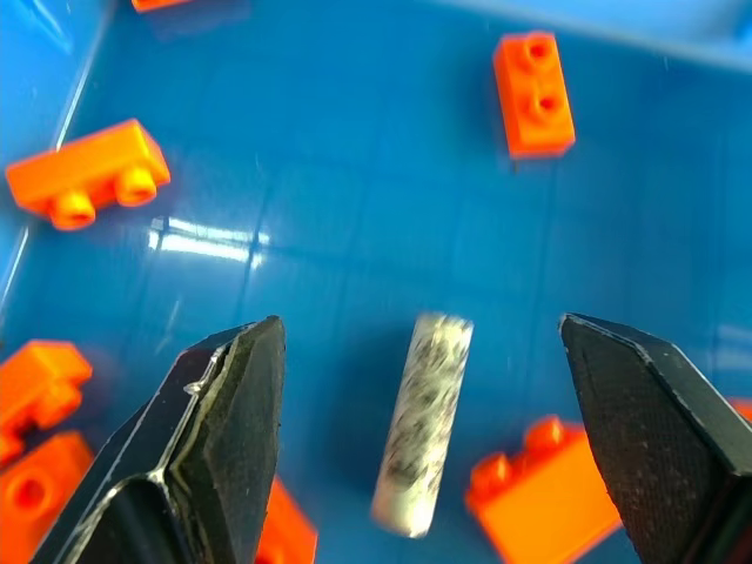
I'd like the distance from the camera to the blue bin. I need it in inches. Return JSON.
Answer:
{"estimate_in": 5.1}
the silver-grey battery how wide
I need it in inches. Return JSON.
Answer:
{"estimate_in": 0.5}
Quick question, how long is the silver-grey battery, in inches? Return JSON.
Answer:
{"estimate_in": 1.8}
